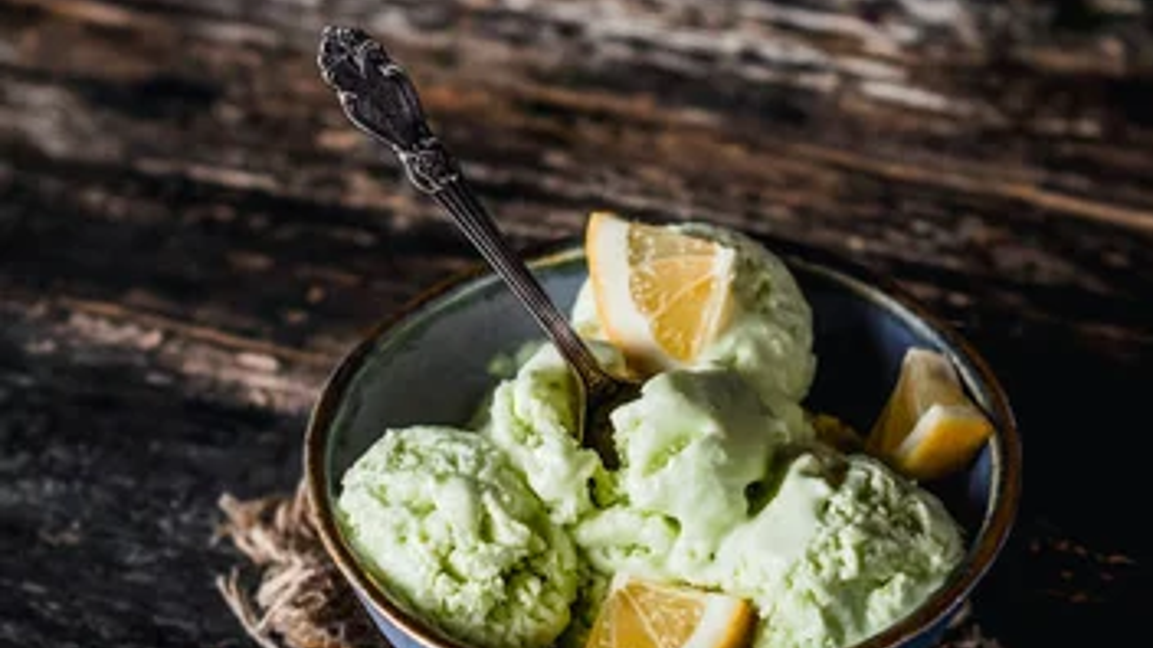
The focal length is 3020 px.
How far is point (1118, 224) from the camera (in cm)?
81.3
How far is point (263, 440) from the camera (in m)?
0.74
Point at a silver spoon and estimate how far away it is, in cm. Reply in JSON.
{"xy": [460, 201], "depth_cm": 63.9}
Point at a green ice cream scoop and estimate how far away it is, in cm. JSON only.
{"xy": [836, 558], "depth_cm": 60.6}
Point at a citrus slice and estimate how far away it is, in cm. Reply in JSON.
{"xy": [663, 636], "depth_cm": 60.7}
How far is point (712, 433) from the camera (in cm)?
61.5
